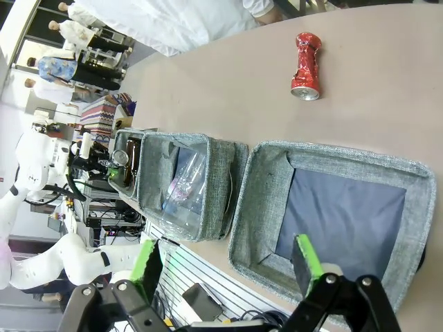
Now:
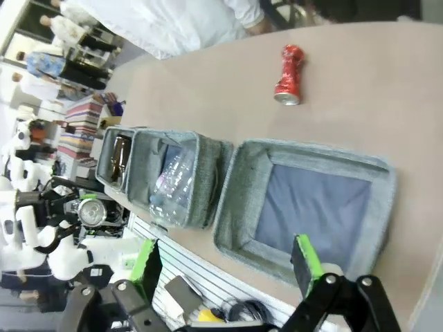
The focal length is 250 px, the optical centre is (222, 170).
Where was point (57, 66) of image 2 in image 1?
[69, 70]
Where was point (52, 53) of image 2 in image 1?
[64, 57]
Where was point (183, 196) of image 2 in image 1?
[196, 205]
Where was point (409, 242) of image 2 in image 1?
out of view
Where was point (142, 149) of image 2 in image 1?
[152, 152]
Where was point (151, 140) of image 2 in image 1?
[161, 143]
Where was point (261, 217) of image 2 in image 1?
[282, 228]
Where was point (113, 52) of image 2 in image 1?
[125, 52]
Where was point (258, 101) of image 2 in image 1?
[274, 96]
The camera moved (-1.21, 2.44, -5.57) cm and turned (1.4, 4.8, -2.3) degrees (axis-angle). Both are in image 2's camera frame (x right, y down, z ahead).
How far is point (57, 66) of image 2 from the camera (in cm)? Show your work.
Match in image 1: (69, 70)
Lens distortion: too large to triangulate
Depth ≈ 328.0 cm
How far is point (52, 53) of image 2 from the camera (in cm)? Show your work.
Match in image 1: (64, 57)
Lens distortion: too large to triangulate
Depth ≈ 325.3 cm
